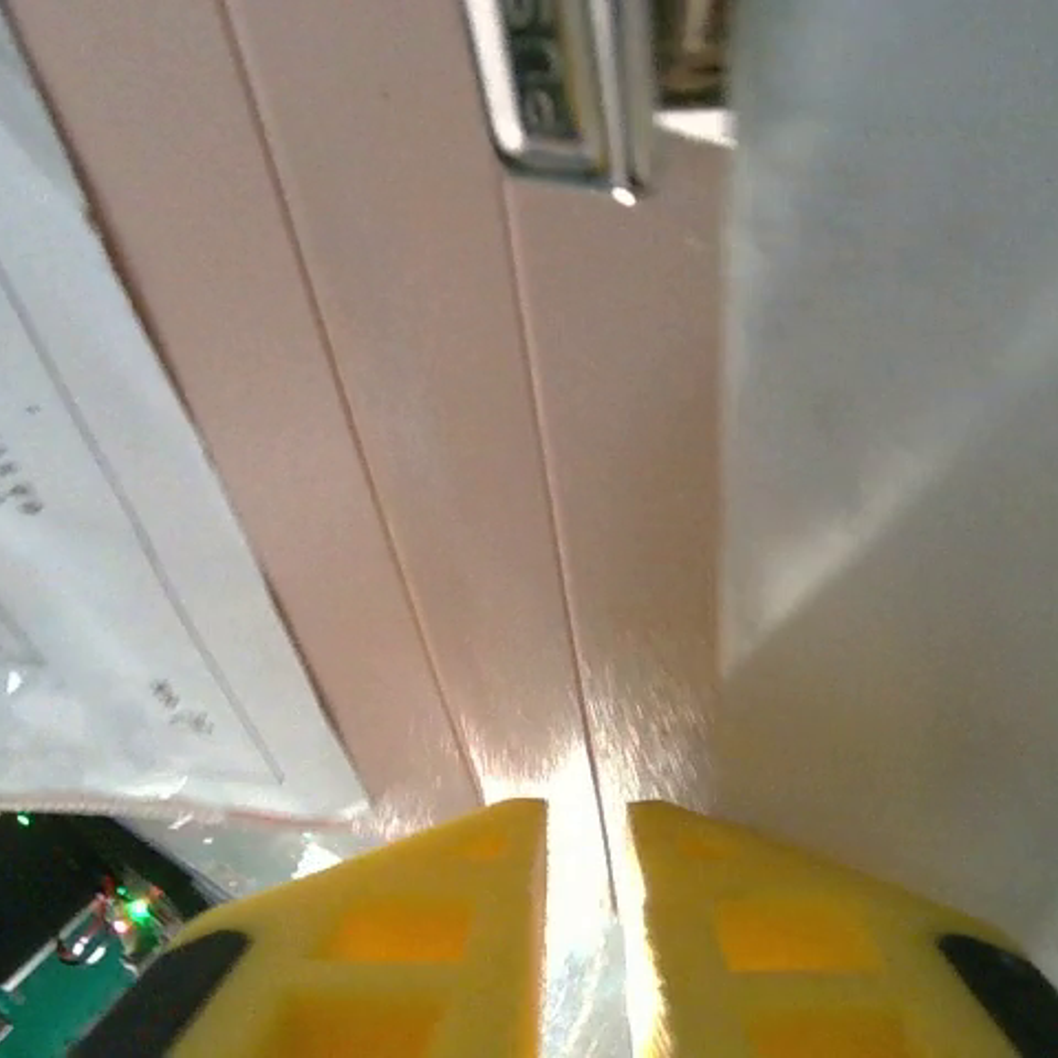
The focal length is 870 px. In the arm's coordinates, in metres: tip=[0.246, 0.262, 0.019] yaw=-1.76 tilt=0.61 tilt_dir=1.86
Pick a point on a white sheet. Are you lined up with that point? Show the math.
White sheet: at (979, 441)
Spot straight below the gripper: (620, 794)
Error right in the picture ≈ 0.022 m
Error up in the picture ≈ 0.058 m
Picture right, in the arm's axes = (cos(yaw), sin(yaw)) = (cos(-1.76), sin(-1.76)) = (-0.188, -0.982)
Picture up, in the arm's axes = (-sin(yaw), cos(yaw)) = (0.982, -0.188)
Move = error right × picture right + error up × picture up = 0.022 × (-0.188, -0.982) + 0.058 × (0.982, -0.188) = (0.053, -0.033) m
New position = tip + move = (0.246, 0.262) + (0.053, -0.033) = (0.299, 0.229) m
Length of the move = √(0.053² + (-0.033)²) = 0.062 m
Lined up (within 0.02 m)? 0.062 ≥ 0.02, so no
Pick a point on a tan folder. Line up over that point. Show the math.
Tan folder: at (430, 441)
Spot straight below the gripper: (620, 794)
Error right in the picture ≈ -0.021 m
Error up in the picture ≈ 0.041 m
Picture right, in the arm's axes = (cos(yaw), sin(yaw)) = (cos(-1.76), sin(-1.76)) = (-0.188, -0.982)
Picture up, in the arm's axes = (-sin(yaw), cos(yaw)) = (0.982, -0.188)
Move = error right × picture right + error up × picture up = -0.021 × (-0.188, -0.982) + 0.041 × (0.982, -0.188) = (0.044, 0.013) m
New position = tip + move = (0.246, 0.262) + (0.044, 0.013) = (0.290, 0.275) m
Length of the move = √(0.044² + 0.013²) = 0.046 m
Already lined up (within 0.02 m)? 0.046 ≥ 0.02, so no
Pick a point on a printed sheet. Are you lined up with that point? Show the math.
Printed sheet: at (9, 508)
Spot straight below the gripper: (620, 794)
Error right in the picture ≈ -0.082 m
Error up in the picture ≈ 0.016 m
Picture right, in the arm's axes = (cos(yaw), sin(yaw)) = (cos(-1.76), sin(-1.76)) = (-0.188, -0.982)
Picture up, in the arm's axes = (-sin(yaw), cos(yaw)) = (0.982, -0.188)
Move = error right × picture right + error up × picture up = -0.082 × (-0.188, -0.982) + 0.016 × (0.982, -0.188) = (0.031, 0.078) m
New position = tip + move = (0.246, 0.262) + (0.031, 0.078) = (0.277, 0.340) m
Length of the move = √(0.031² + 0.078²) = 0.084 m
Lined up (within 0.02 m)? 0.084 ≥ 0.02, so no
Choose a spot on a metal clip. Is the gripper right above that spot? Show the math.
Metal clip: at (549, 91)
Spot straight below the gripper: (620, 794)
Error right in the picture ≈ -0.007 m
Error up in the picture ≈ 0.073 m
Picture right, in the arm's axes = (cos(yaw), sin(yaw)) = (cos(-1.76), sin(-1.76)) = (-0.188, -0.982)
Picture up, in the arm's axes = (-sin(yaw), cos(yaw)) = (0.982, -0.188)
Move = error right × picture right + error up × picture up = -0.007 × (-0.188, -0.982) + 0.073 × (0.982, -0.188) = (0.073, -0.007) m
New position = tip + move = (0.246, 0.262) + (0.073, -0.007) = (0.319, 0.255) m
Length of the move = √(0.073² + (-0.007)²) = 0.073 m
Lined up (within 0.02 m)? 0.073 ≥ 0.02, so no
